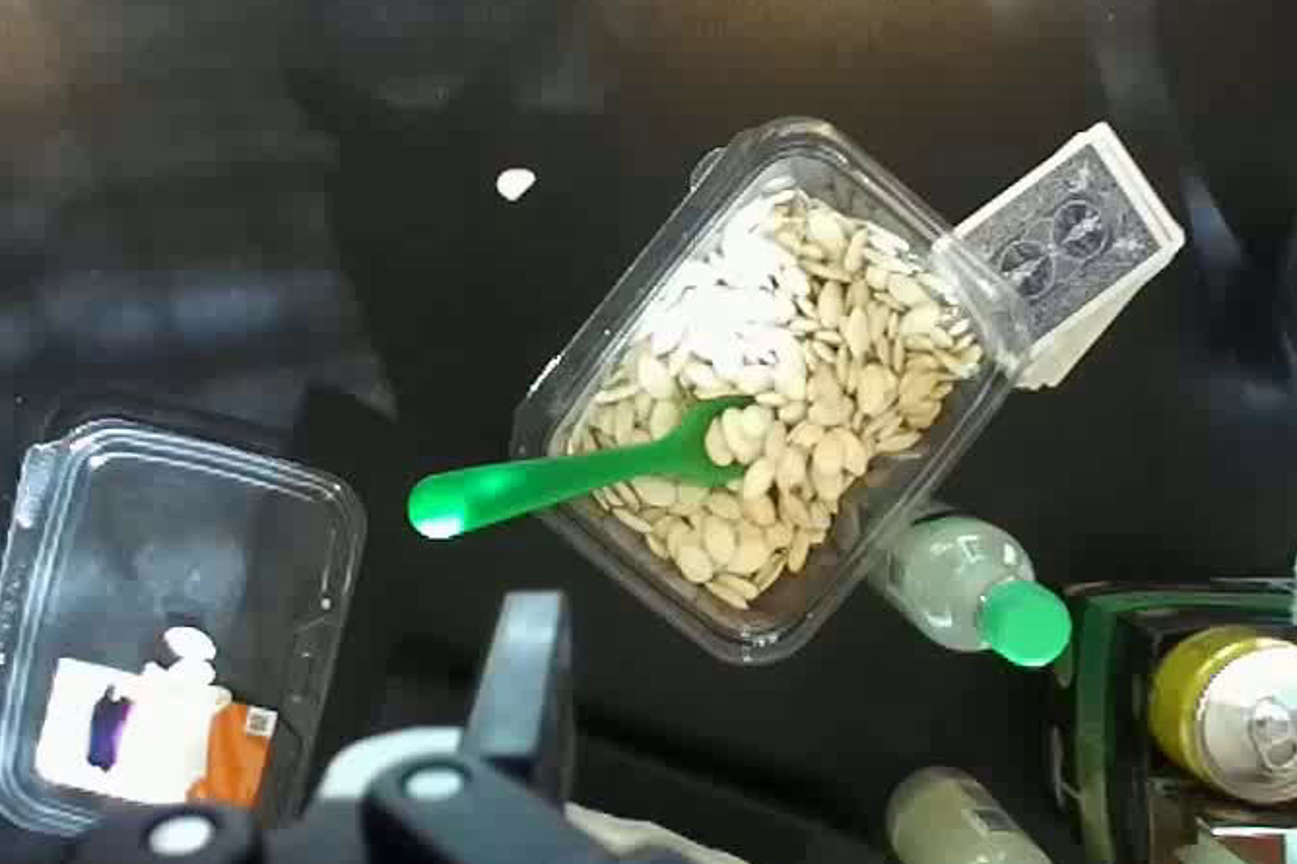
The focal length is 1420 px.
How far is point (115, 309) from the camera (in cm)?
58.1
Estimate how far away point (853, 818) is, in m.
0.625
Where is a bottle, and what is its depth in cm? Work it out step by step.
Position in the image: (954, 575)
Edges: (941, 644), (1016, 545)
Span in pixels = √((1016 − 941)² + (644 − 545)²) = 124 px
True span ≈ 4.9 cm
Depth = focal length × true span ÷ span in pixels = 1420 × 4.9 ÷ 124 = 56.1 cm
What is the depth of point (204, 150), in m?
0.577
